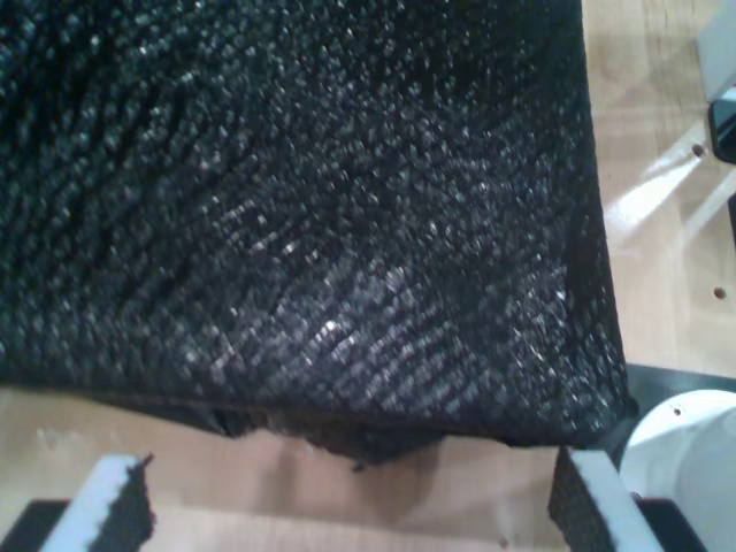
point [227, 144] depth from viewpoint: 11.6 in
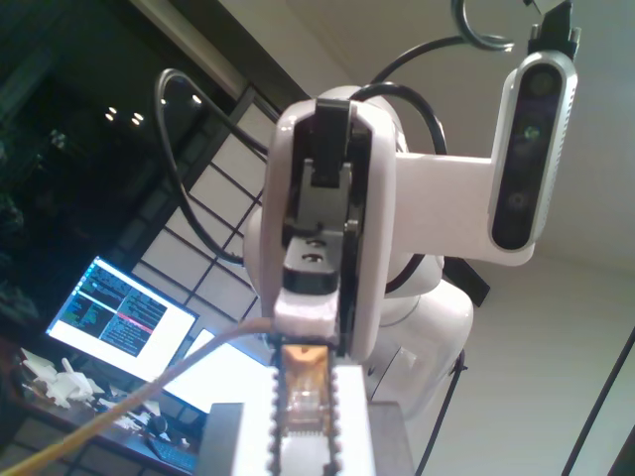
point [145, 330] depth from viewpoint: 91.4 in
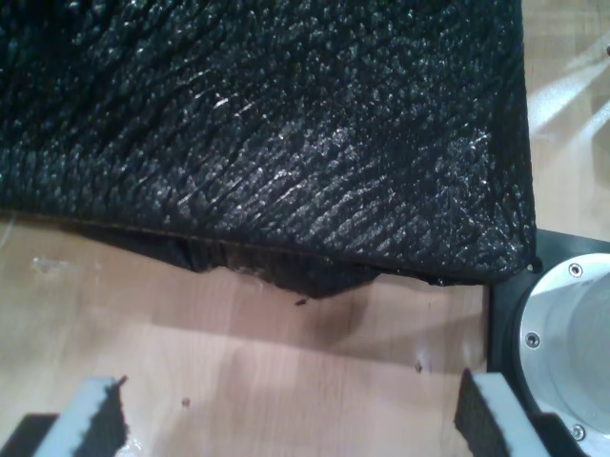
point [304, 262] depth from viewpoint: 11.3 in
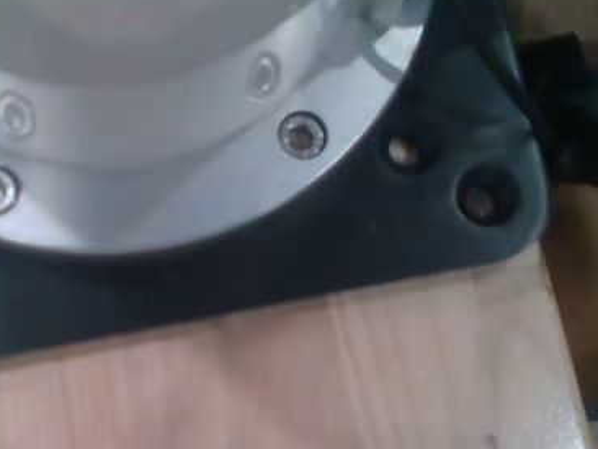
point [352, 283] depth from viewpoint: 7.2 in
